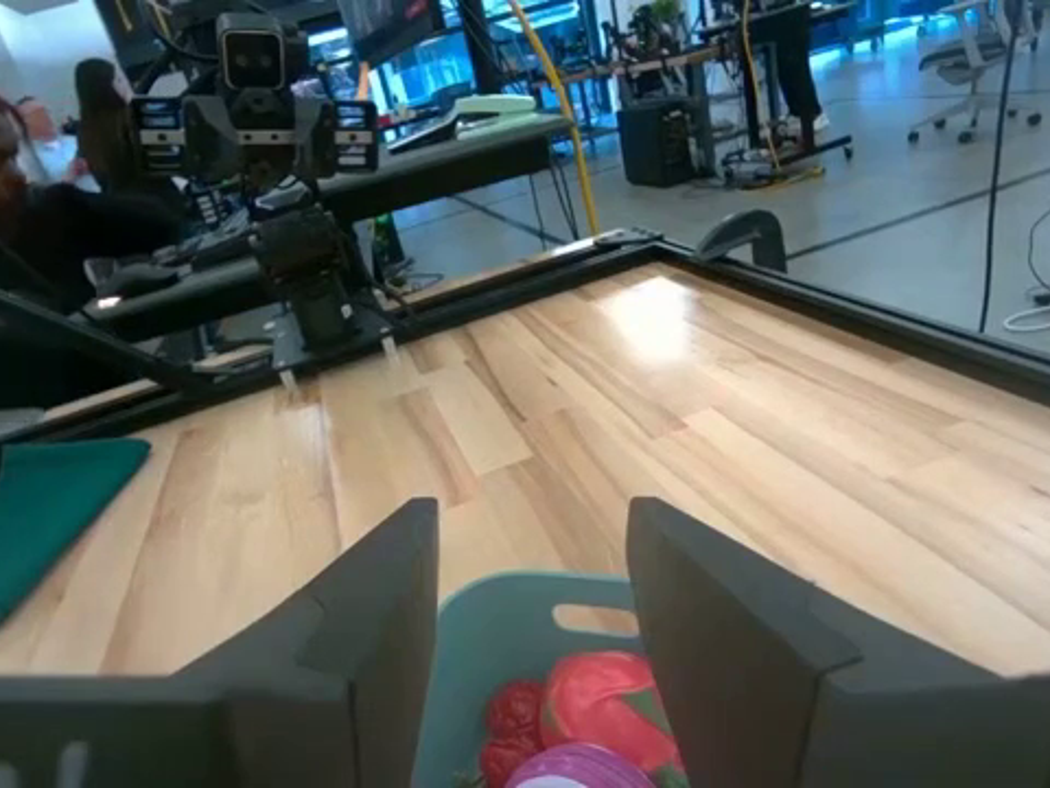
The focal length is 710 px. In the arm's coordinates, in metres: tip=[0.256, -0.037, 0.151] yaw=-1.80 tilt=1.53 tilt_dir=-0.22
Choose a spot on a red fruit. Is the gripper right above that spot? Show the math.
Red fruit: pixel (512, 710)
Where the gripper would land: below the image
Error right in the image ~ -0.039 m
Error up in the image ~ 0.107 m
Image right, in the arm's axes = (cos(yaw), sin(yaw)) = (cos(-1.80), sin(-1.80)) = (-0.227, -0.974)
Image up, in the arm's axes = (-sin(yaw), cos(yaw)) = (0.974, -0.227)
Move = error right * image right + error up * image up = -0.039 * (-0.227, -0.974) + 0.107 * (0.974, -0.227) = (0.113, 0.014) m
New position = tip + move = (0.256, -0.037) + (0.113, 0.014) = (0.369, -0.023) m
Length of the move = sqrt(0.113**2 + 0.014**2) = 0.114 m
Lined up (within 0.02 m)? 0.114 >= 0.02, so no
